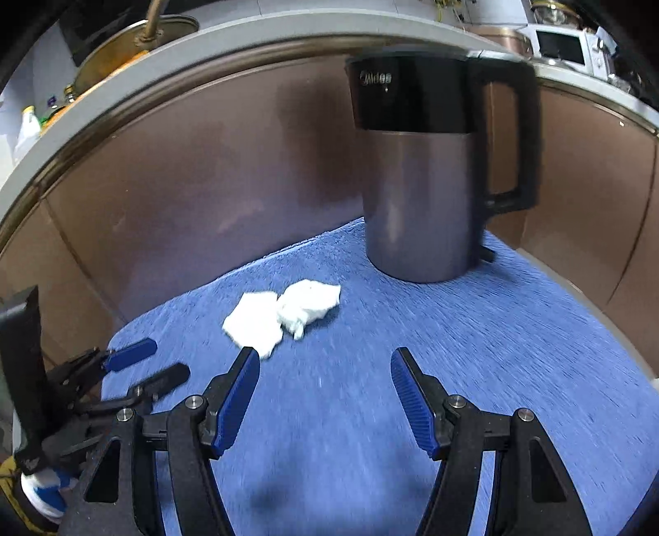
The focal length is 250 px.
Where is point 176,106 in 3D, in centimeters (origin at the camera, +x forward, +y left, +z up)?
(21.0, 18.0, 21.8)

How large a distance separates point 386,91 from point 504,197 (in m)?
0.149

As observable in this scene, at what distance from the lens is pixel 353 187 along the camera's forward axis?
37.8cm

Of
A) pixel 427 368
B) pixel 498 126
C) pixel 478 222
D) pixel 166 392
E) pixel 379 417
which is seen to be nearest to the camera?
pixel 166 392

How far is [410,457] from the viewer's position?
0.472 ft

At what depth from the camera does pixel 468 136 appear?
166 mm

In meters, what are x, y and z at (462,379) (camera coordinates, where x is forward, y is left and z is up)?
(0.178, -0.114, -0.077)

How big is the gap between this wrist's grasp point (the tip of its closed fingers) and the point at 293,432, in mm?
97

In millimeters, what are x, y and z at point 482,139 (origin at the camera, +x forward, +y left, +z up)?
(169, -143, 134)

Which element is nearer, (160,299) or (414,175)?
(414,175)

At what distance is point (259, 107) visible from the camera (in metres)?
0.256

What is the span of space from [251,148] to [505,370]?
37.4 centimetres

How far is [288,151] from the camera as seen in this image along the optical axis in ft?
1.009

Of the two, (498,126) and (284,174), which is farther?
(498,126)

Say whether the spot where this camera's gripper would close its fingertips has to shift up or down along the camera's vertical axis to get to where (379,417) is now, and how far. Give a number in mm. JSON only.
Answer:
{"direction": "down", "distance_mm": 64}

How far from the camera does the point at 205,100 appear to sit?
222mm

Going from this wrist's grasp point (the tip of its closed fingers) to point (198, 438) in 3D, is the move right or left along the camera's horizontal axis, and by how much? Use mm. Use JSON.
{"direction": "left", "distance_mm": 39}

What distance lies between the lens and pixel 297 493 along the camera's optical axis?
13.8 centimetres

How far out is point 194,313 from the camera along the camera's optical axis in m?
0.310

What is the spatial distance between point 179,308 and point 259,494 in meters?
0.276

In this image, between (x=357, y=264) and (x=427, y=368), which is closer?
(x=427, y=368)

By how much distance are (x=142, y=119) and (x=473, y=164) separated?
0.370 metres

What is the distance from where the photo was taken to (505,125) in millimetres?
430

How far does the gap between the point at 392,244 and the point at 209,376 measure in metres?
0.240

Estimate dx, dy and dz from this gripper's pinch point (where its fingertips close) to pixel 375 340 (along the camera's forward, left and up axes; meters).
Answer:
(0.100, -0.045, -0.014)

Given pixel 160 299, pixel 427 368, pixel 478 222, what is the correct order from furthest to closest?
1. pixel 160 299
2. pixel 478 222
3. pixel 427 368

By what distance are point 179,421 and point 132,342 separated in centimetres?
33.0
